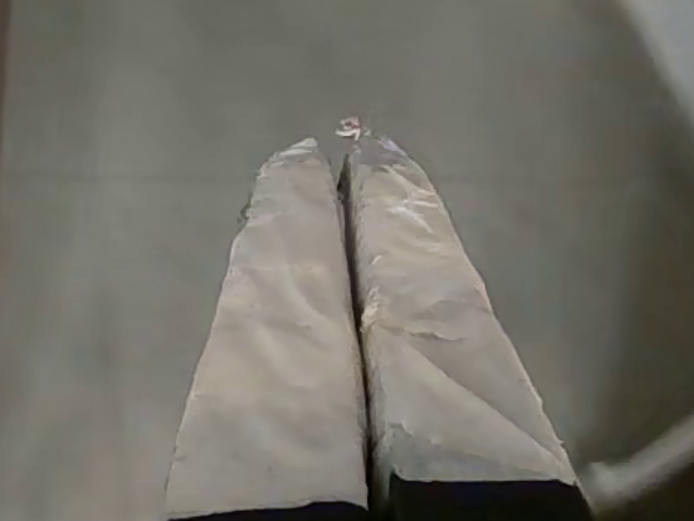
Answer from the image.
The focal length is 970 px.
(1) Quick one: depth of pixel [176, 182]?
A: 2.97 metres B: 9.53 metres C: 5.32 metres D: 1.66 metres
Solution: D
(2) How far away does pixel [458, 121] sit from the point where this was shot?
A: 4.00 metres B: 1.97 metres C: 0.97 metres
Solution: B
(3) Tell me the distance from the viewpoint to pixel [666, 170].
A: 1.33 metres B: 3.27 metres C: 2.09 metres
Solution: C
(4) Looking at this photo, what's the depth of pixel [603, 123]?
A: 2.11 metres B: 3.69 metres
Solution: A
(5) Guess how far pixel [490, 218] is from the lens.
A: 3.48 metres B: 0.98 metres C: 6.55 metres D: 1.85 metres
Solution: D
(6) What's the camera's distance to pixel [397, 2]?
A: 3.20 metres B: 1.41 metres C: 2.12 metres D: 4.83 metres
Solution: C
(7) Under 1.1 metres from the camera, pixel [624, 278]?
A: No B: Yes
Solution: A
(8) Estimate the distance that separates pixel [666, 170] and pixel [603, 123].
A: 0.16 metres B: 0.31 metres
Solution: A
